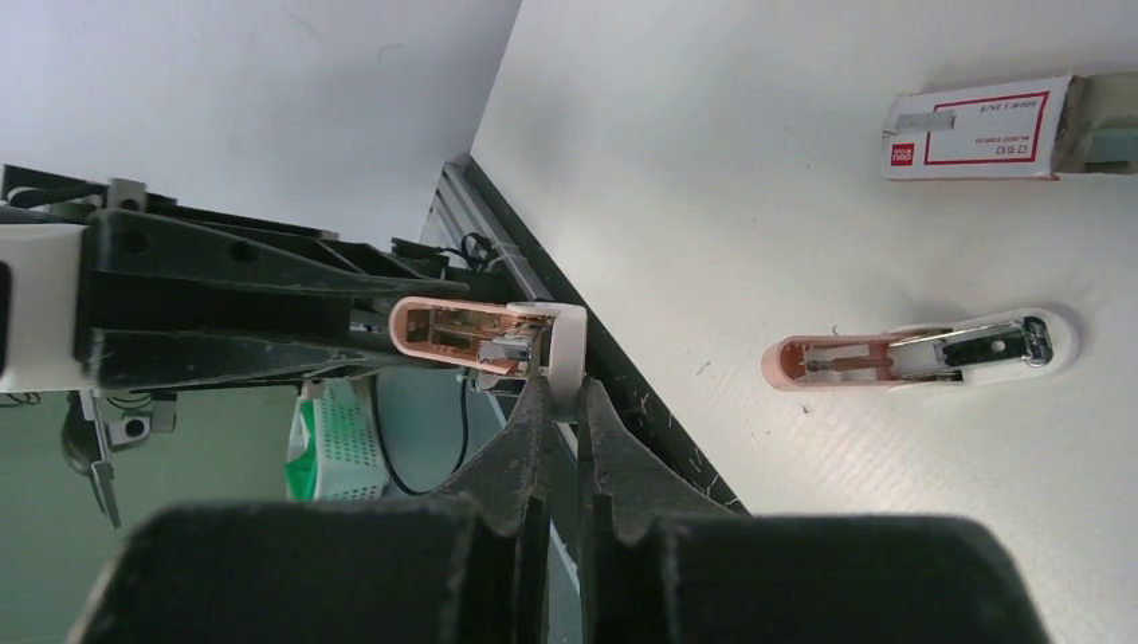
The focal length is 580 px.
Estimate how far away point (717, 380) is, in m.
0.359
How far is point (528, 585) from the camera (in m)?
0.051
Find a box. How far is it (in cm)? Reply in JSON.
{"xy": [1048, 128], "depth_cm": 21.6}
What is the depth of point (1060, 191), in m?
0.224
